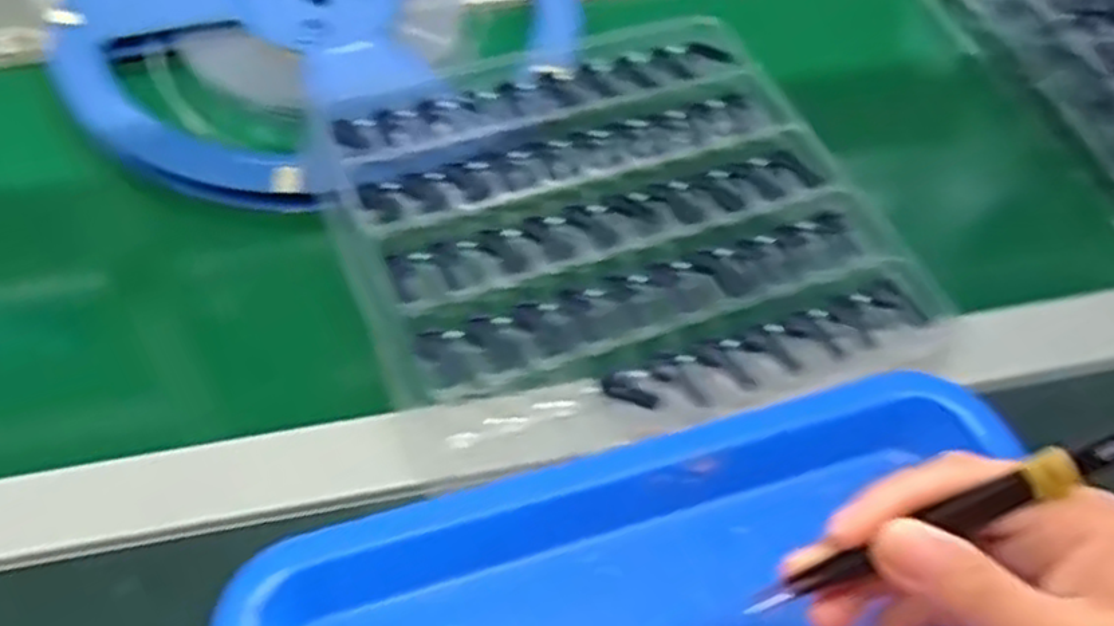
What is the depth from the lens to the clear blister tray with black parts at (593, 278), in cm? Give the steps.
Edge pixels: (385, 384), (910, 249)
True span across the view ≈ 28.3 cm
Span in pixels = √((910 - 385)² + (384 - 249)²) = 542 px
Focal length ≈ 920 px
Distance from the camera = focal length · true span / span in pixels = 920 · 28.3 / 542 = 48.0 cm
